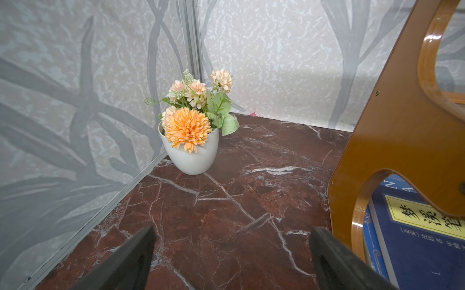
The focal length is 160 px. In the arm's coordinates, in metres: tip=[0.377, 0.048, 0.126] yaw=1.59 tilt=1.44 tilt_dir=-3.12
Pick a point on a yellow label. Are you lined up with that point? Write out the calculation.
Yellow label: at (419, 214)
Where the gripper would land if it went straight down: below the picture
Offset right in the picture ≈ 0.204 m
Offset up in the picture ≈ 0.055 m
Picture right, in the arm's axes = (cos(yaw), sin(yaw)) = (cos(1.59), sin(1.59)) = (-0.019, 1.000)
Picture up, in the arm's axes = (-sin(yaw), cos(yaw)) = (-1.000, -0.019)
Move = offset right × picture right + offset up × picture up = 0.204 × (-0.019, 1.000) + 0.055 × (-1.000, -0.019) = (-0.059, 0.203) m
Goal = tip + move = (0.377, 0.048) + (-0.059, 0.203) = (0.318, 0.251) m
Distance to move = √((-0.059)² + 0.203²) = 0.211 m
Lined up (within 0.02 m)? 0.211 ≥ 0.02, so no
